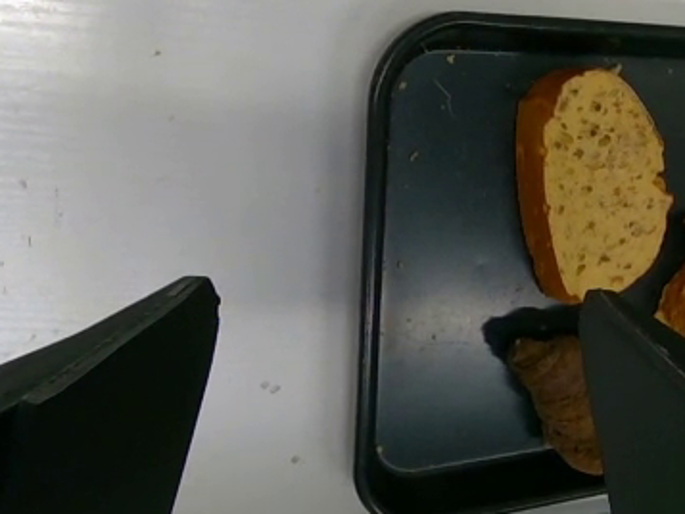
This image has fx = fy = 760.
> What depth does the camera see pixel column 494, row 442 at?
39.1 cm
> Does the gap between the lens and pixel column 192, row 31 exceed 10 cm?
yes
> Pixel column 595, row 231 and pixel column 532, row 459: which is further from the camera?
pixel column 532, row 459
